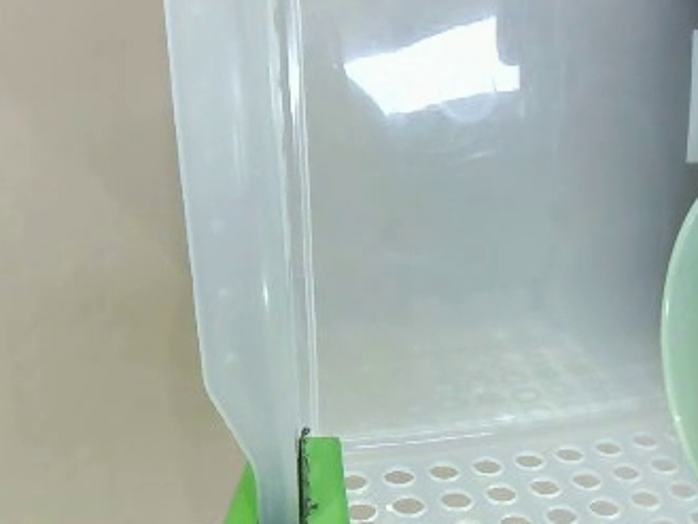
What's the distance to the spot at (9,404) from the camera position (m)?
0.237 meters.
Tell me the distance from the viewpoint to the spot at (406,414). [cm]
23.5 centimeters.
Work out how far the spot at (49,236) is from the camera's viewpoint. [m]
0.216 meters.
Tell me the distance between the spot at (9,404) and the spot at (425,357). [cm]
13.8 centimeters.
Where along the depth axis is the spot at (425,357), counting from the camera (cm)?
23.0 centimeters.
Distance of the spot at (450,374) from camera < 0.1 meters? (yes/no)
No.
